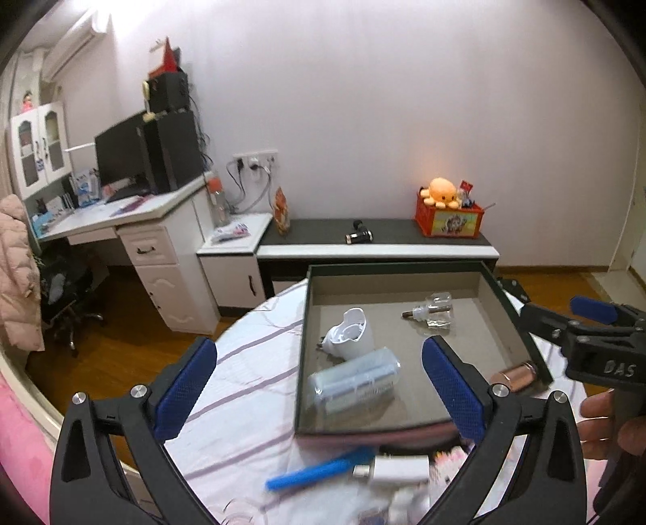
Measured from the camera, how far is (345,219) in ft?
4.357

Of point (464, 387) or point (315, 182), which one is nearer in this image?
point (464, 387)

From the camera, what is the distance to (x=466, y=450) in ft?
0.541

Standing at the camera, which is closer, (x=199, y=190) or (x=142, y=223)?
(x=142, y=223)

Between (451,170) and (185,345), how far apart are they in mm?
1720

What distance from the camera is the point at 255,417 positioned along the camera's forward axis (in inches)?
8.94

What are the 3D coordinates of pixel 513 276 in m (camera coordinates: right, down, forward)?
(1.454, 0.075, 1.423)

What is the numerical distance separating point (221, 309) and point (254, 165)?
0.800 metres

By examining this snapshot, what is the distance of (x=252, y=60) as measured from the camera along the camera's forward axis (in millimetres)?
881

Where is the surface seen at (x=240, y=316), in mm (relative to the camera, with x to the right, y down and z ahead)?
(-426, 276, 1312)

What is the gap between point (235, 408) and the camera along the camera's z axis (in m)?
0.234

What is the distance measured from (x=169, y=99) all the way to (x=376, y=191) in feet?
3.723

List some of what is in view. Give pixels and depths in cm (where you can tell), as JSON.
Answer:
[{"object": "blue stick", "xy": [319, 470], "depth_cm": 16.4}, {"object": "grey floor", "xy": [613, 288]}]

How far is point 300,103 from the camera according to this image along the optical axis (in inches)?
40.02

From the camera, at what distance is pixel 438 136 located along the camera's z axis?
104.6cm

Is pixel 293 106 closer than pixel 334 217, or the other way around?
pixel 293 106

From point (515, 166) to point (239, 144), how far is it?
5.250 ft

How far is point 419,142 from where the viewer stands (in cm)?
108.0
